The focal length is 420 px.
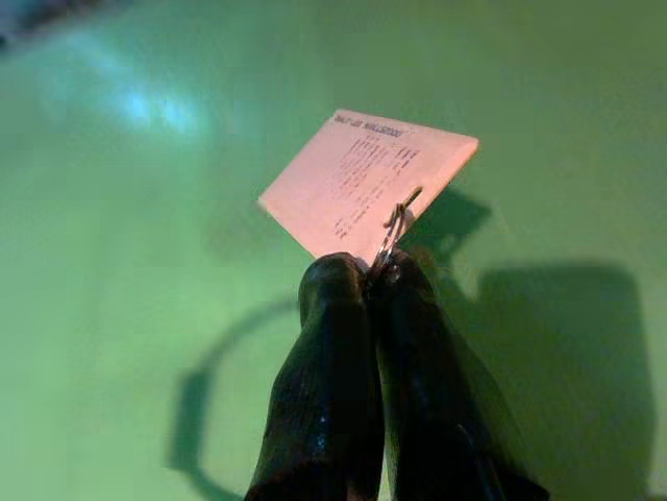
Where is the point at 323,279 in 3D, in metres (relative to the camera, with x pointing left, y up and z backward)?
(0.002, -0.007, -0.089)

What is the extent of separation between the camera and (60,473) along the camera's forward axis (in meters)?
0.153

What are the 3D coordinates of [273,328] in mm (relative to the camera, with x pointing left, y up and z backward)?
(22, -30, -155)

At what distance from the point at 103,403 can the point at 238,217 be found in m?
0.090

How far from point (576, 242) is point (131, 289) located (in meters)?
0.177

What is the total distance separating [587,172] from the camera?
0.490 ft

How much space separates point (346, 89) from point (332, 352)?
0.561 ft

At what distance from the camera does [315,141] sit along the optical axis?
0.159 m

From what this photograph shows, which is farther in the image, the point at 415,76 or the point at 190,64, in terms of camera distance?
the point at 190,64

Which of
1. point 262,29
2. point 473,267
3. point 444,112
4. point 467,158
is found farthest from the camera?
point 262,29

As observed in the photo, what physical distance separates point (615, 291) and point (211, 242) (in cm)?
15.2

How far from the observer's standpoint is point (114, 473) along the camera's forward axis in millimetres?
147

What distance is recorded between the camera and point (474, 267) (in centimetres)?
14.3

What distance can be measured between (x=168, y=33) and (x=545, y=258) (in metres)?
0.285

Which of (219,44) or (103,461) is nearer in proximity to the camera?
(103,461)

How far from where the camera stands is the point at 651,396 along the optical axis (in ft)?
0.376

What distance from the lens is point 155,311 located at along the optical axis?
176mm

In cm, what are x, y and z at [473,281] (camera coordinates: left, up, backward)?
(-4.6, -1.1, -14.1)

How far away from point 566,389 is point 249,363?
0.333ft

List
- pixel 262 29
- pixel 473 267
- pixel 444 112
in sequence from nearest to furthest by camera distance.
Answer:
pixel 473 267
pixel 444 112
pixel 262 29

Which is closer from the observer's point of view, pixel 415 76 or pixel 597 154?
pixel 597 154

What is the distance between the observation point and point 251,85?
0.235m

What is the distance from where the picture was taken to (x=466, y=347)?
0.071 m
